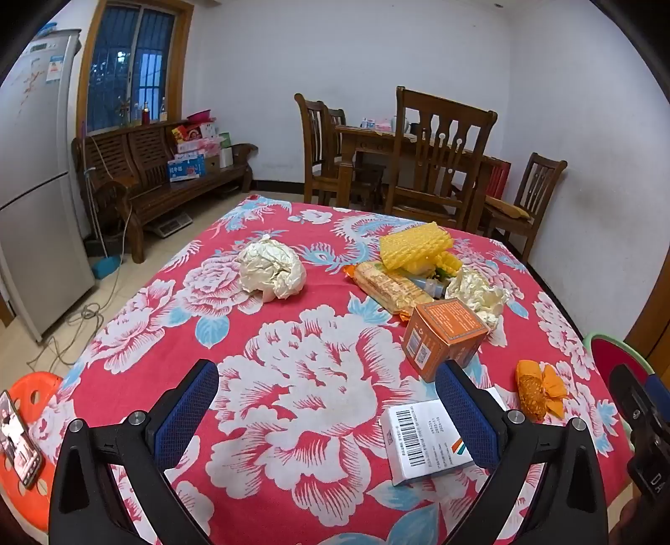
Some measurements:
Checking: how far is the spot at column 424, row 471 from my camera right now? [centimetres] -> Approximately 10.7cm.
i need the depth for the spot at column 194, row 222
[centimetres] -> Approximately 181.4cm.
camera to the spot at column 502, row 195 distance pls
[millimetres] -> Approximately 1822mm.
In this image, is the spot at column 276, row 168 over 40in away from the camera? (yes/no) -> Yes.
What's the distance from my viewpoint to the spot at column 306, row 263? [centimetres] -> Approximately 31.4cm.
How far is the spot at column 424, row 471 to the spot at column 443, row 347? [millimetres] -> Approximately 84mm.
